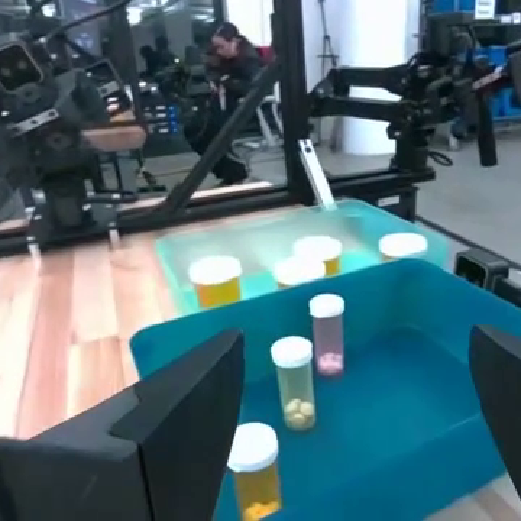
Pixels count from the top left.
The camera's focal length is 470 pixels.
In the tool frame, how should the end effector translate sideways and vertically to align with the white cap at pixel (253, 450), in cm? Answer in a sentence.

To center the white cap at pixel (253, 450) on the tool axis, the gripper moves 3.8 centimetres to the left and 10.6 centimetres down.

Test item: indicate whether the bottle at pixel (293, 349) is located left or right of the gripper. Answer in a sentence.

The bottle at pixel (293, 349) lies to the gripper's left.

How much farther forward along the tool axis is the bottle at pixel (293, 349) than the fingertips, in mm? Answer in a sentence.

Measured along the approach axis, the fingertips are short of the bottle at pixel (293, 349) by 167 millimetres.

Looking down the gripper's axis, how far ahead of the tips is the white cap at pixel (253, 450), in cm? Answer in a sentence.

Along the tool axis, the white cap at pixel (253, 450) sits beyond the tool tip by 8.5 centimetres.

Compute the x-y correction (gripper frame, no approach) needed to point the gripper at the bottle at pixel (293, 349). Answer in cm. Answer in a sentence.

In the tool frame, pointing the fingers straight at the bottle at pixel (293, 349) calls for a shift of 2.2 centimetres to the left and 9.8 centimetres down.

